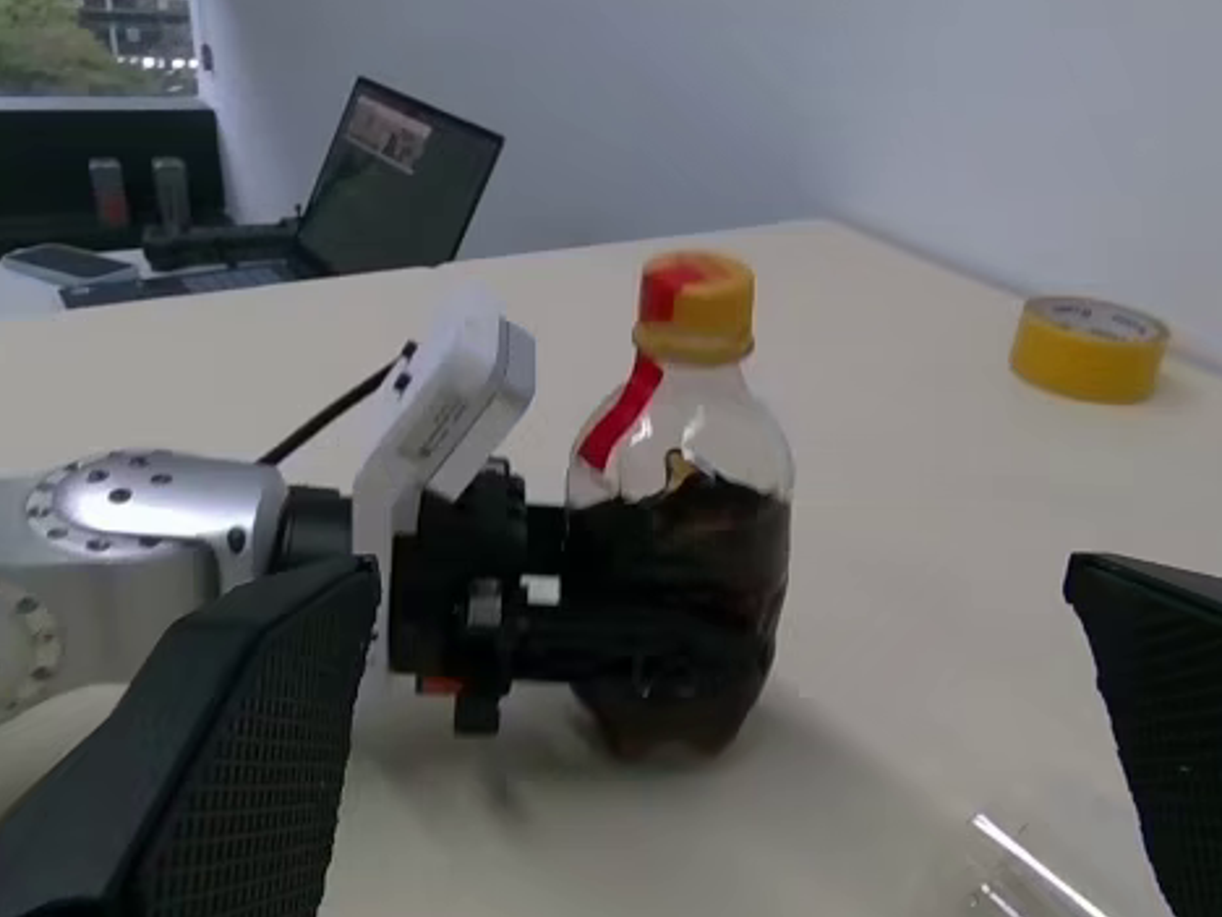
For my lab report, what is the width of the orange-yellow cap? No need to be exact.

0.03 meters

